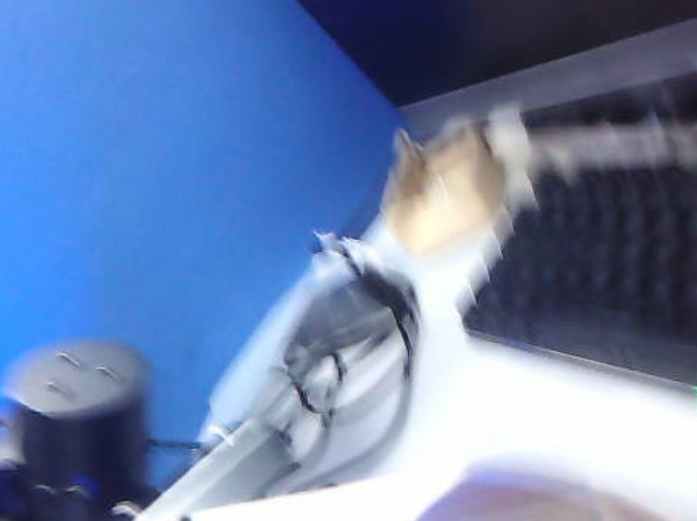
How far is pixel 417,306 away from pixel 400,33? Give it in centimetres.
24.7 cm.
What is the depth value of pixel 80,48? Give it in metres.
0.543 m.
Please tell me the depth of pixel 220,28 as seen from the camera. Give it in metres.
0.590 m.
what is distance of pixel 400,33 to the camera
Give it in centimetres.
36.7 cm.
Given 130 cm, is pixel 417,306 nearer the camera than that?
Yes.
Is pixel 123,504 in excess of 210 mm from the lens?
Yes.
